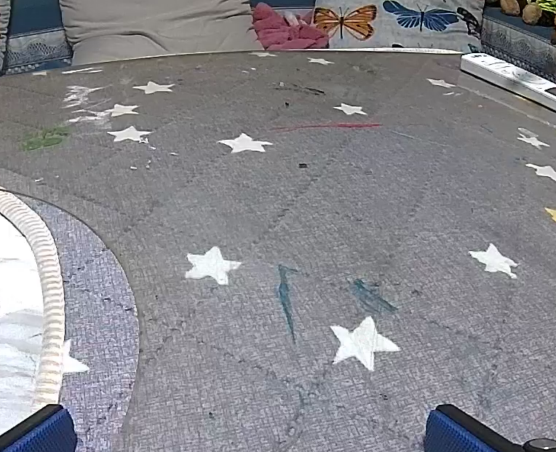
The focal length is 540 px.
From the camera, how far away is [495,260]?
0.231 metres

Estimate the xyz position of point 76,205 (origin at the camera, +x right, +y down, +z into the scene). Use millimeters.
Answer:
(-97, -11, 251)

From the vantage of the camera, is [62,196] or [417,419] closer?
[417,419]

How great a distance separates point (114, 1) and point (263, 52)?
1236 mm

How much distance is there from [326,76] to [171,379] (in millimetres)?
336

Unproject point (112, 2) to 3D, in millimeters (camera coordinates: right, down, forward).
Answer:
(-490, -689, 1508)

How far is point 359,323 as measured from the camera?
191 mm

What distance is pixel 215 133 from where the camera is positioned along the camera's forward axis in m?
0.330

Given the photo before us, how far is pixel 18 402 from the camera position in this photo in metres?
0.150

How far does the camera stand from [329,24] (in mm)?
1696

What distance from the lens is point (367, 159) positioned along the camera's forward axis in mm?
310

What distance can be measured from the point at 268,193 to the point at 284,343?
103 millimetres

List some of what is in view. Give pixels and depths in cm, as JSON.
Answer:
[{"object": "white remote", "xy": [535, 90], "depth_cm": 44.8}]

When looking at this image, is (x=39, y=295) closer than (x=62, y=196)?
Yes

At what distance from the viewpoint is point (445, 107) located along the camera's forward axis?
40.9 centimetres

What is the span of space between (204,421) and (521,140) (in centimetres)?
32.0

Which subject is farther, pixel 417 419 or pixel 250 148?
pixel 250 148

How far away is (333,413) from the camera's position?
155mm
